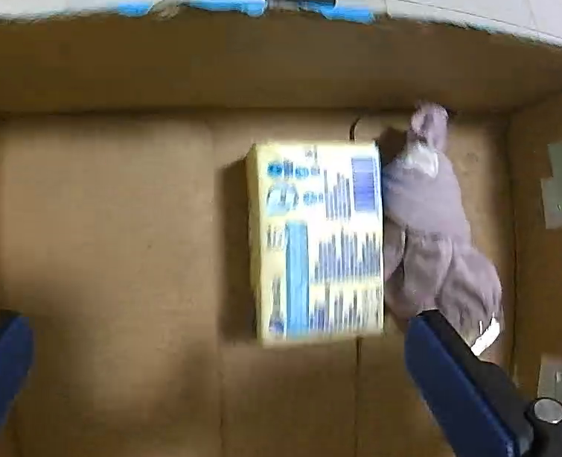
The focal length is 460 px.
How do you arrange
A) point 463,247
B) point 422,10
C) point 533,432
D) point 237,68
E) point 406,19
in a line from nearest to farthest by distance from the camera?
1. point 533,432
2. point 406,19
3. point 237,68
4. point 463,247
5. point 422,10

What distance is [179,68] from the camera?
179mm

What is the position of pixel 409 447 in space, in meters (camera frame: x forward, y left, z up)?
(0.268, -0.087, -0.144)

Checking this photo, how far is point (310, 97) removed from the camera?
23.3 cm

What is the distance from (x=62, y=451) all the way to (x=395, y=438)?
0.661ft

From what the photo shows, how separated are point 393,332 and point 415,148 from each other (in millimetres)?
111

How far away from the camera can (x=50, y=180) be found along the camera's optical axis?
8.76 inches

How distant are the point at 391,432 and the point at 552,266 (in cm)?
14.3

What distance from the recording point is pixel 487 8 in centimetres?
119.0

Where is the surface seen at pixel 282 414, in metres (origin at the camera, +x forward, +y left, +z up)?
(0.250, -0.003, -0.108)

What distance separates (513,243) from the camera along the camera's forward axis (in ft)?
0.934

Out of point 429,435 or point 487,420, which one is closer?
point 487,420

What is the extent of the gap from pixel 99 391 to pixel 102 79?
0.540ft

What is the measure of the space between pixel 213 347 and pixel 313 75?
0.151 m

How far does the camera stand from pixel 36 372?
0.219 metres

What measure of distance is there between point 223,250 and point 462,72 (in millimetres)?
155

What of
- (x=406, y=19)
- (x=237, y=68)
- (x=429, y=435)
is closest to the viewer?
(x=406, y=19)

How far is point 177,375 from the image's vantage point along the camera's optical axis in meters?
0.238

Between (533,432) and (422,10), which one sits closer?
(533,432)

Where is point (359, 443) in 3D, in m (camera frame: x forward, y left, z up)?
(0.260, -0.052, -0.133)

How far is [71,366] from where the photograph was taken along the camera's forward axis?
0.224 metres

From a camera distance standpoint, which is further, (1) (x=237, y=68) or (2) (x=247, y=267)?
(2) (x=247, y=267)

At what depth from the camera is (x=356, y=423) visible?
261mm
